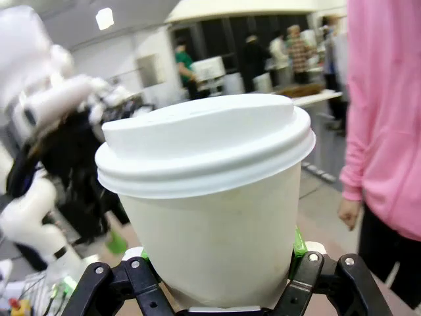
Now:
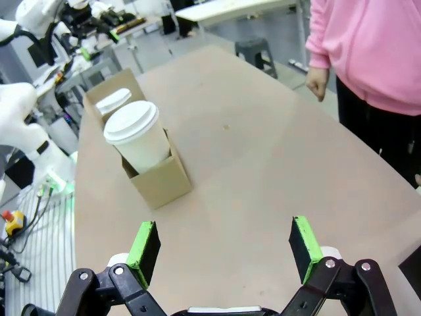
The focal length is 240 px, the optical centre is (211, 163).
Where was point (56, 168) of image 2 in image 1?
[72, 274]
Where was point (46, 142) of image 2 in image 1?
[64, 248]
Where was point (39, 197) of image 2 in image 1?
[51, 298]
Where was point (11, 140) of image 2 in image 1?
[28, 239]
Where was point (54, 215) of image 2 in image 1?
out of view
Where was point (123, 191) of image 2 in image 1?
out of view
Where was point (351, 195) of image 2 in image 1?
out of view
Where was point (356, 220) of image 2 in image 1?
out of view
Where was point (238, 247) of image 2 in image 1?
out of view
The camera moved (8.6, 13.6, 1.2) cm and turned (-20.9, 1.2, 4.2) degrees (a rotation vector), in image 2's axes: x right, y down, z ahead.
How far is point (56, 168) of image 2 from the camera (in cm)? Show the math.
Match in image 1: (72, 274)
Lens distortion: too large to triangulate
Estimated depth ≈ 73.9 cm
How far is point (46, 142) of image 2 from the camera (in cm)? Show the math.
Match in image 1: (64, 248)
Lens distortion: too large to triangulate
Estimated depth ≈ 69.3 cm
